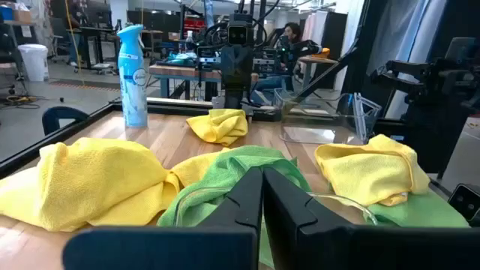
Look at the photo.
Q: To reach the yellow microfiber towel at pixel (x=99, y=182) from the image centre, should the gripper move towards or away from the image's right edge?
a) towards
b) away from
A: b
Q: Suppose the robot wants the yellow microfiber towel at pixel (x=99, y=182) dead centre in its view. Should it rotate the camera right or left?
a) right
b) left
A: b
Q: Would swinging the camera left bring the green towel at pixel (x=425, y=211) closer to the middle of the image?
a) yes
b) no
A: b
